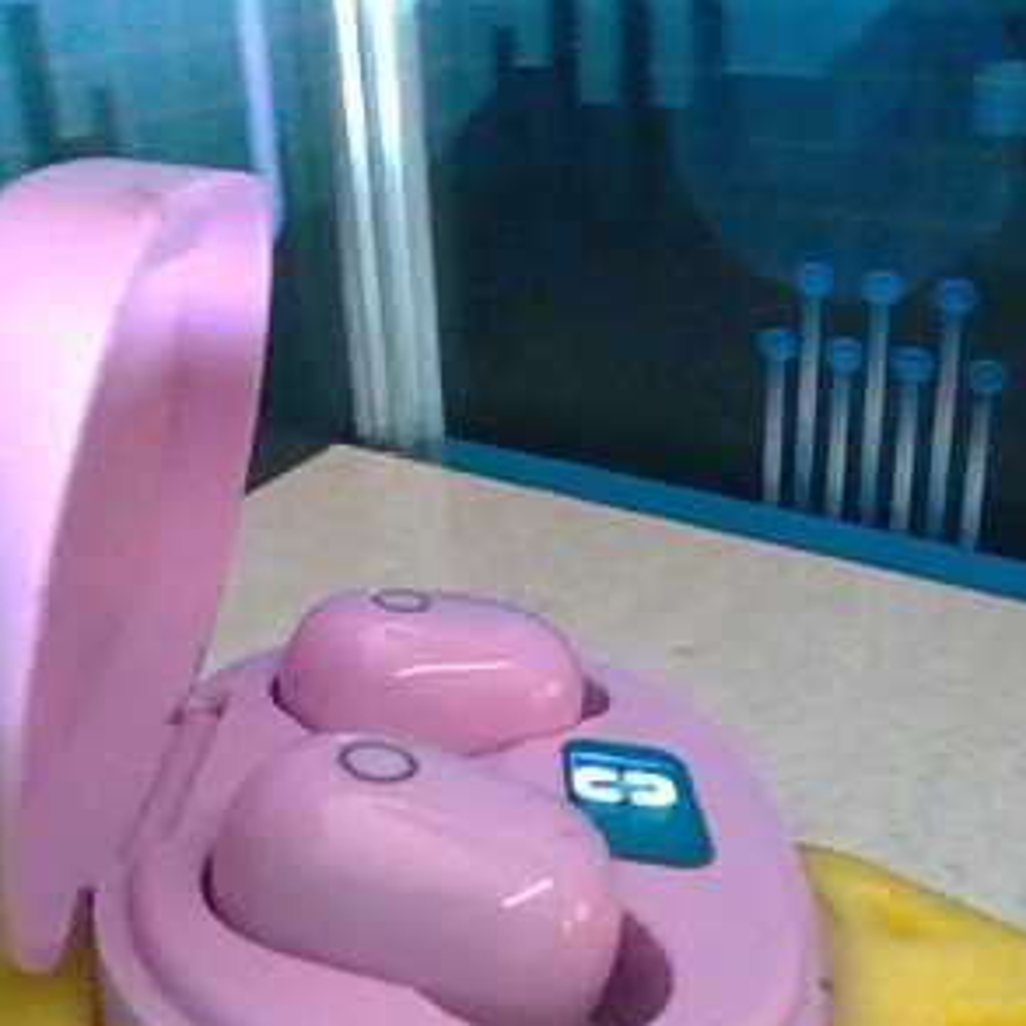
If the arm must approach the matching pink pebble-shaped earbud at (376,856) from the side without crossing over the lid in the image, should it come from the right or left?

right

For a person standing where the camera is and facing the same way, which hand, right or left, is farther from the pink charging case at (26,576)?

right

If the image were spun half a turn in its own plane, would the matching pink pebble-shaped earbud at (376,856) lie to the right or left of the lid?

left

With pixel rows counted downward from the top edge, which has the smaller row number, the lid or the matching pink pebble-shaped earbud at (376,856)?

the lid

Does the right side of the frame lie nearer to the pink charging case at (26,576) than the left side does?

no

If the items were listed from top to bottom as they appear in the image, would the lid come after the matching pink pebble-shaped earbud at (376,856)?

no

